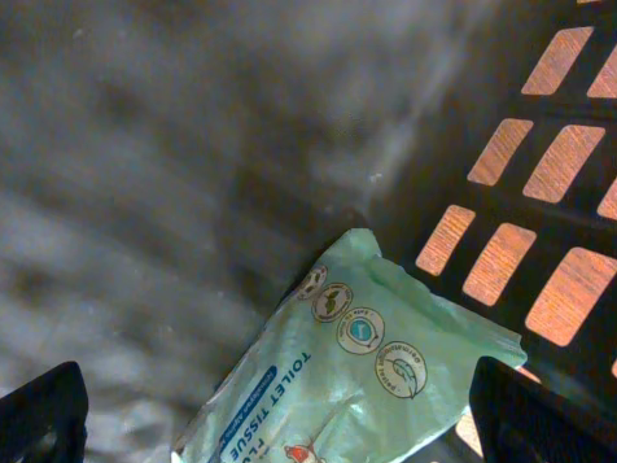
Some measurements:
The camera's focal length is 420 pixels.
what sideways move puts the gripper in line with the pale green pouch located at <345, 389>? right by 1.9 centimeters
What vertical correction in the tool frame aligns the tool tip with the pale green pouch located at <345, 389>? down by 1.9 centimeters
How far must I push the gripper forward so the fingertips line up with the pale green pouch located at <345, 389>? 1.6 centimeters
